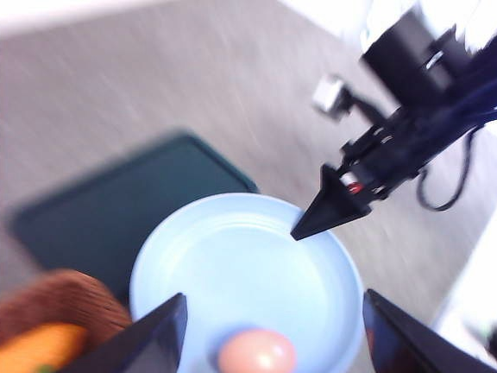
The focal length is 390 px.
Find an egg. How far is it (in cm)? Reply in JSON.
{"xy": [257, 358], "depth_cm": 30.7}
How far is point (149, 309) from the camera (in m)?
0.323
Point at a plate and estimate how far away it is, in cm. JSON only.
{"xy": [224, 250], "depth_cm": 38.3}
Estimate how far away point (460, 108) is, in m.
0.301
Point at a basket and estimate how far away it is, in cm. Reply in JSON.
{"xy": [66, 295], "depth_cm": 35.5}
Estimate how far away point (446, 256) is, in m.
0.570
